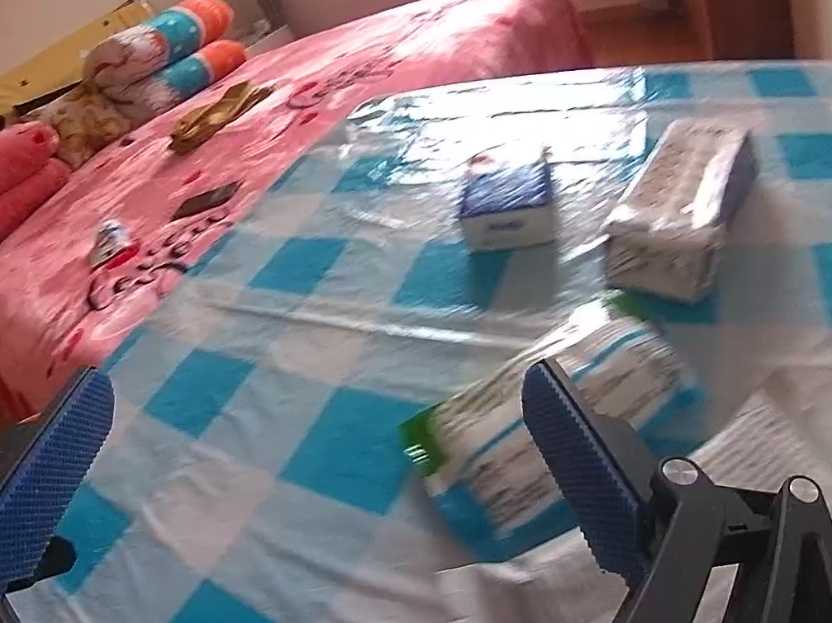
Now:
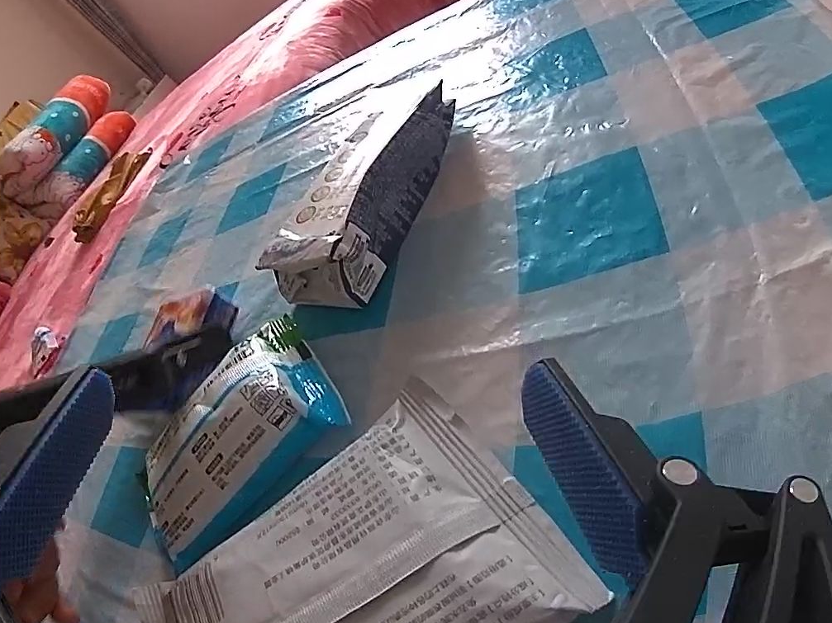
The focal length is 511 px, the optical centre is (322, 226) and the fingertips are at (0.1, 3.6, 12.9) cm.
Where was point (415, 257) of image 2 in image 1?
[735, 272]
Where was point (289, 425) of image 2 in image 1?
[670, 395]
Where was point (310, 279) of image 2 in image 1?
[654, 261]
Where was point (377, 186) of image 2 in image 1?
[729, 198]
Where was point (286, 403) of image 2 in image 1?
[675, 371]
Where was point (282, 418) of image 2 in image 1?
[669, 387]
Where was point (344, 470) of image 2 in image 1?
[742, 443]
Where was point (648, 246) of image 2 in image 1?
out of view
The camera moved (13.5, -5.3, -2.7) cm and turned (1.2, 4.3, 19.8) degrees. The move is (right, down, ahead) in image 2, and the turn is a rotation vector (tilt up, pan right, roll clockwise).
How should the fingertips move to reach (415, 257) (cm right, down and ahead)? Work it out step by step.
Same point in image 1: (735, 272)
Lens distortion: too large to triangulate
Estimated depth ≈ 22.1 cm
Right of the camera = (x − centre x) × depth ÷ focal length = (415 − 322) × 22.1 ÷ 511 = 4.0 cm
Down from the camera = (y − centre y) × depth ÷ focal length = (257 − 226) × 22.1 ÷ 511 = 1.3 cm
From the fingertips = (right, down, depth) − fingertips = (4.0, 1.3, 22.1) − (0.1, 3.6, 12.9) = (3.9, -2.3, 9.2) cm
Would closing now pinch that exact spot? no
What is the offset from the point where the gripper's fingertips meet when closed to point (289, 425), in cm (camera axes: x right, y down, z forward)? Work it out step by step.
Same point in image 1: (670, 395)
Lens distortion: too large to triangulate
Estimated depth ≈ 17.1 cm
Right of the camera ≈ -1.2 cm
Down from the camera ≈ 7.1 cm
From the fingertips = (right, down, depth) − fingertips = (-1.2, 7.1, 17.1) − (0.1, 3.6, 12.9) = (-1.3, 3.5, 4.2) cm
Would closing now pinch that exact spot? no
